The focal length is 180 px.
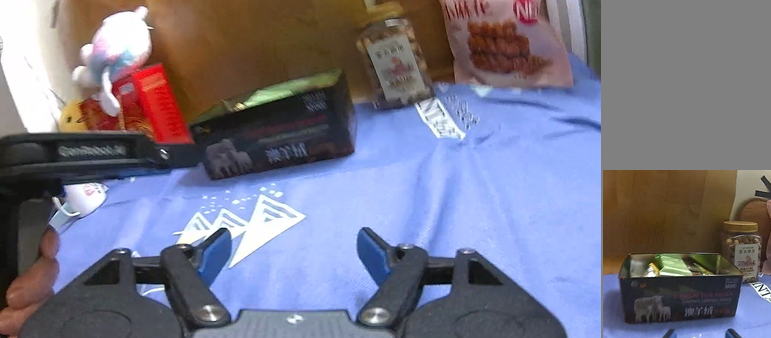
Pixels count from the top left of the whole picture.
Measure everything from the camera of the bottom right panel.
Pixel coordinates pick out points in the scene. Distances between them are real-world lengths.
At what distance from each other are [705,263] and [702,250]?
0.107 metres

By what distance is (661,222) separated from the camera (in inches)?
17.75

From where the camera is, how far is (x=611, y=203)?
0.405 metres

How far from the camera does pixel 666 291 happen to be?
268 millimetres

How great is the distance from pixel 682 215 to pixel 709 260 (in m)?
0.140

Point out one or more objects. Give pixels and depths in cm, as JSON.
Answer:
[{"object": "wood panel", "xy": [655, 183], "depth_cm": 41.4}, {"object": "dark tin box", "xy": [680, 302], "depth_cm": 27.8}]

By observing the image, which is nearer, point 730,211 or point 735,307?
point 735,307

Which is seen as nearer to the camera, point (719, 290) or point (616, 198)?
point (719, 290)

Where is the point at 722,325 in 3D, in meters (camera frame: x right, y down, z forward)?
(0.058, 0.117, 0.282)

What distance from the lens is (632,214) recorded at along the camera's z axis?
1.404 feet

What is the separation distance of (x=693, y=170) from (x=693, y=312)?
12.96 inches

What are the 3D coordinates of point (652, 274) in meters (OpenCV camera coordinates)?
(-0.059, 0.033, 0.306)

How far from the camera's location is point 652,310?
0.272 m

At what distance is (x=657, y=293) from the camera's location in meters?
0.266

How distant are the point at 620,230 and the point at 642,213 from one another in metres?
0.069

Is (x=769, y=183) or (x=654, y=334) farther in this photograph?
(x=769, y=183)

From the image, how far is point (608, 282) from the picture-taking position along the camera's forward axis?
0.386 m

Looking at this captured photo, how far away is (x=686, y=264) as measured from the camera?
387 mm
